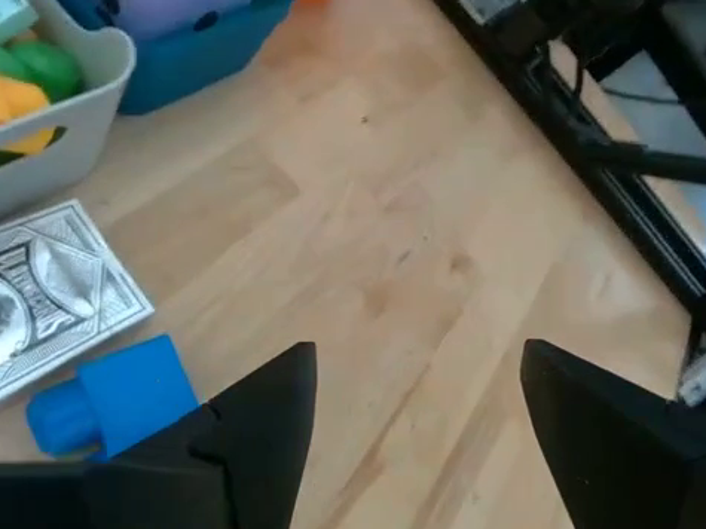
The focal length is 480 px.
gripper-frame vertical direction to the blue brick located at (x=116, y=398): down
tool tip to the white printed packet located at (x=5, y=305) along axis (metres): 0.082
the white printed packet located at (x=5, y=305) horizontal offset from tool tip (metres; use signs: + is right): -0.162
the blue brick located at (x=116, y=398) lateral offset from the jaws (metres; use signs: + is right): -0.115
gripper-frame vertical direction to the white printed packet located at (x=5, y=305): down
